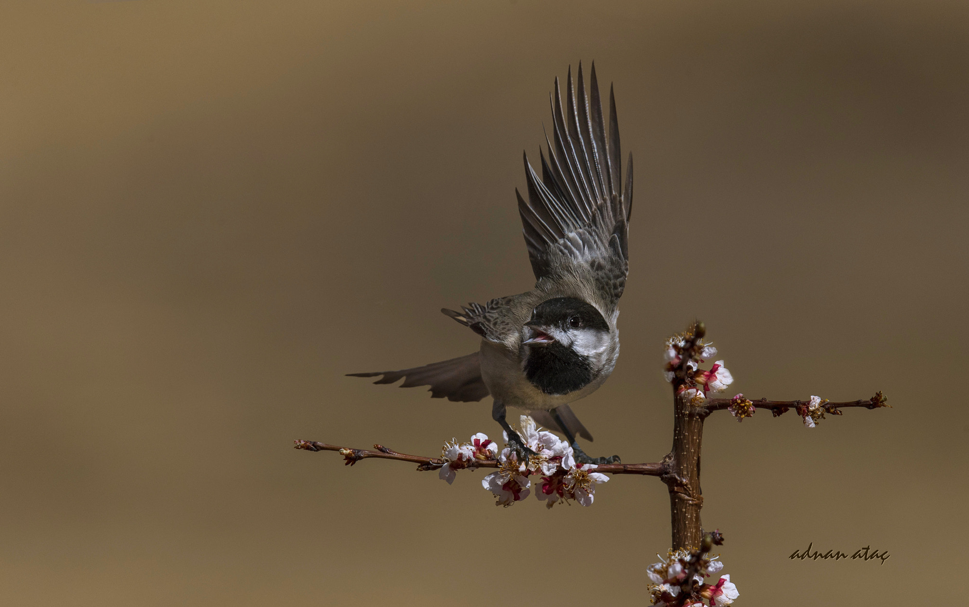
Along the camera's viewing axis, the bird near column 566, row 289 is 0.260 meters out.
Looking at the point at column 544, row 359 and the point at column 682, row 509, the camera sits closer to the point at column 682, row 509.
Looking at the point at column 690, row 512 and the point at column 594, row 169, the one further back is the point at column 594, row 169.
The actual distance between the bird near column 566, row 289 and the point at column 682, row 509 is close to 0.095 meters.
